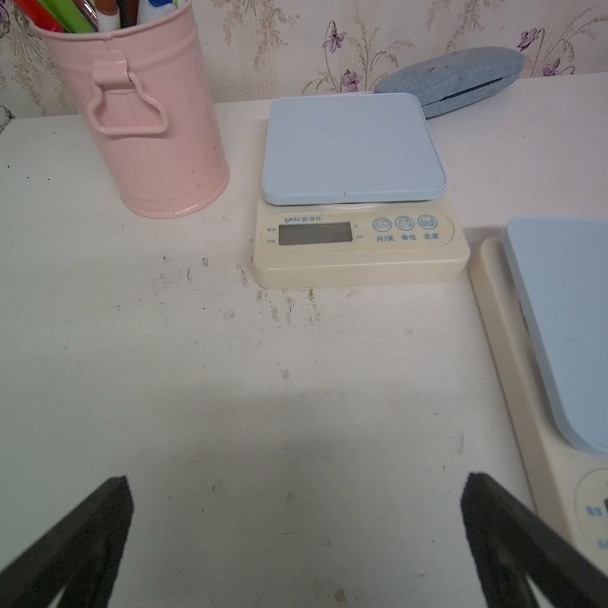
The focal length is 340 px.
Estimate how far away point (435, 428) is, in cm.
16.6
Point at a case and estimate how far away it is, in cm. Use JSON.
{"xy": [449, 79], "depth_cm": 30.9}
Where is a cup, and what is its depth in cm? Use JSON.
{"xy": [160, 133], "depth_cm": 21.4}
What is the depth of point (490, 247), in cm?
20.4
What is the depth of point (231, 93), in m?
0.386
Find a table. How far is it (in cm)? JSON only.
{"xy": [29, 368], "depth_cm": 19.7}
